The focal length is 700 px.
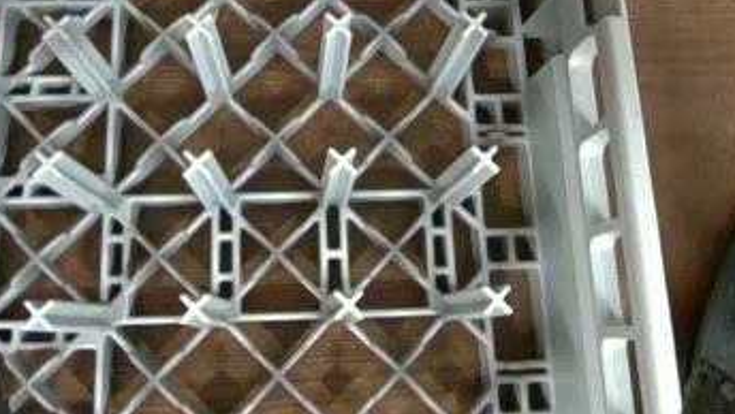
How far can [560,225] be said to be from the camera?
1.019 ft

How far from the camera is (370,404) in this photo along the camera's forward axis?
12.53 inches

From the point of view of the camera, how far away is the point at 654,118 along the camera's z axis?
0.369m

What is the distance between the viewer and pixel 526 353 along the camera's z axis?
0.332 m

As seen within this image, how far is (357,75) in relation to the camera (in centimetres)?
35.0

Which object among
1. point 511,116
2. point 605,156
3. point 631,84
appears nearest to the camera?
point 631,84

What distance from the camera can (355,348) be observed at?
1.068 ft

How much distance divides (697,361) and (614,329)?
9.1 centimetres

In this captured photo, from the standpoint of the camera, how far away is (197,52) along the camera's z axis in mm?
289

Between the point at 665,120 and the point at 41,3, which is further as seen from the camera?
the point at 665,120

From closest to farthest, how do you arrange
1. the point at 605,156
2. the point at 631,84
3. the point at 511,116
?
the point at 631,84 → the point at 605,156 → the point at 511,116

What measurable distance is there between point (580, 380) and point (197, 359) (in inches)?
6.60

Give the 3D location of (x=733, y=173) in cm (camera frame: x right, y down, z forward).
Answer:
(19.3, -1.8, 36.7)

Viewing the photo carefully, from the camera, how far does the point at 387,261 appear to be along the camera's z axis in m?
0.331

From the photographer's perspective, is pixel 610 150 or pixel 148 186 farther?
pixel 148 186

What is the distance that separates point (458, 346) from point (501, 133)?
0.348 ft

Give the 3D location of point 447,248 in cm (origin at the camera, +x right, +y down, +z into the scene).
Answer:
(3.8, 1.9, 33.0)

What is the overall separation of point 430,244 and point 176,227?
0.120 m

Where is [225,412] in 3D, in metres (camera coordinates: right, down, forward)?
(-0.064, 0.092, 0.318)

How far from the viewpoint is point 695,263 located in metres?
0.356

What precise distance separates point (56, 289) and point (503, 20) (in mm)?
257

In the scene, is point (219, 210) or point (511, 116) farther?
point (511, 116)

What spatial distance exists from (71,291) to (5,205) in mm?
52
